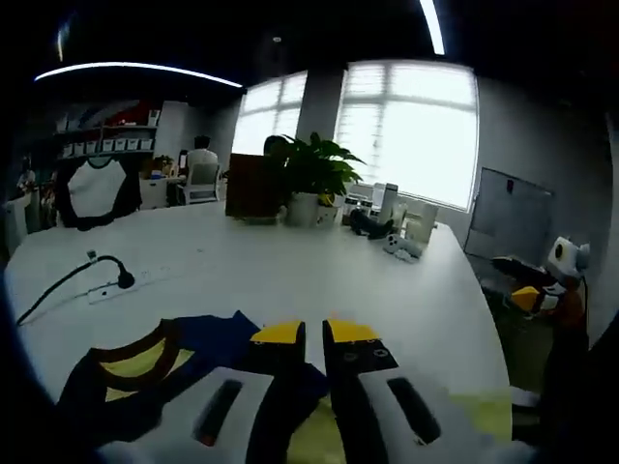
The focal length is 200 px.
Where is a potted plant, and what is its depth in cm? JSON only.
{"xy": [316, 171], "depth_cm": 72.4}
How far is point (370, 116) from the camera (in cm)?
213.9
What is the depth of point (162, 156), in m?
2.140
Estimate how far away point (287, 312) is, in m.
0.286
